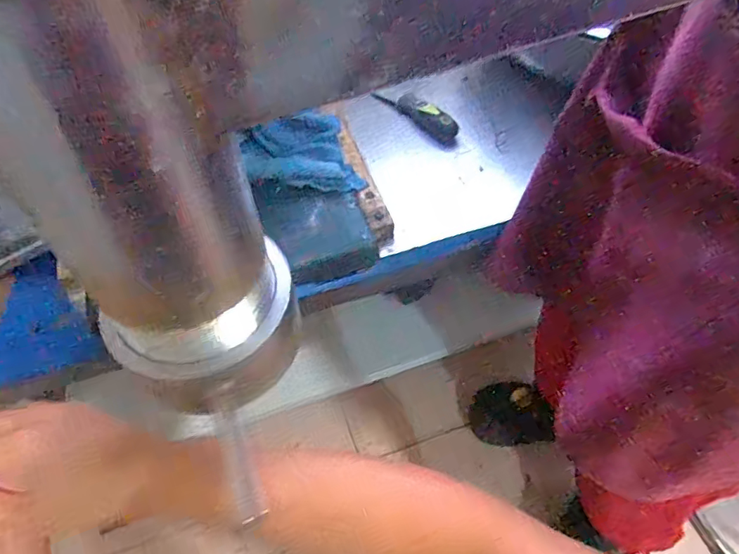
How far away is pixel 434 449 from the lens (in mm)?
961

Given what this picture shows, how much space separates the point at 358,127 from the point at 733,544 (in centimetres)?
89.7

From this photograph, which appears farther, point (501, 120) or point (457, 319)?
point (457, 319)

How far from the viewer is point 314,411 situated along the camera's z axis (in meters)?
0.976

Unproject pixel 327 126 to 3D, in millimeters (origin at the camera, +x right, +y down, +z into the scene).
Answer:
(-46, -164, 564)

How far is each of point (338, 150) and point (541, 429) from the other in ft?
2.002

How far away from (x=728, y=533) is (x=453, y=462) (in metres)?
0.454

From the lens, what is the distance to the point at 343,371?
976 mm

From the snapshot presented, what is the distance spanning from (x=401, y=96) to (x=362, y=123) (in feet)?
0.213

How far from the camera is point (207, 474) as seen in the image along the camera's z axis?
35.44 inches

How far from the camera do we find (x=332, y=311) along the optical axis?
96.6 centimetres

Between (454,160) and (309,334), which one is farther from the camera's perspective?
(309,334)

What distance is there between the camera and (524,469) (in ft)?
2.964

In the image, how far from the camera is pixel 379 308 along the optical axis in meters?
0.964

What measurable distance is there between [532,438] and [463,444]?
0.125m

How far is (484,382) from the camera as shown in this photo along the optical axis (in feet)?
3.061

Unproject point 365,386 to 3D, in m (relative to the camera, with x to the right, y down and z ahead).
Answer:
(-0.007, 0.209, 0.982)

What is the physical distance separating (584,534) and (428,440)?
0.292m

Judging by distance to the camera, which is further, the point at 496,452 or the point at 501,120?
the point at 496,452

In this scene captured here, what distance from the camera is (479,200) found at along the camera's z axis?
2.213 ft

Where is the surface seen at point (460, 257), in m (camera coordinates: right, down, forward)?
(0.161, -0.034, 0.907)
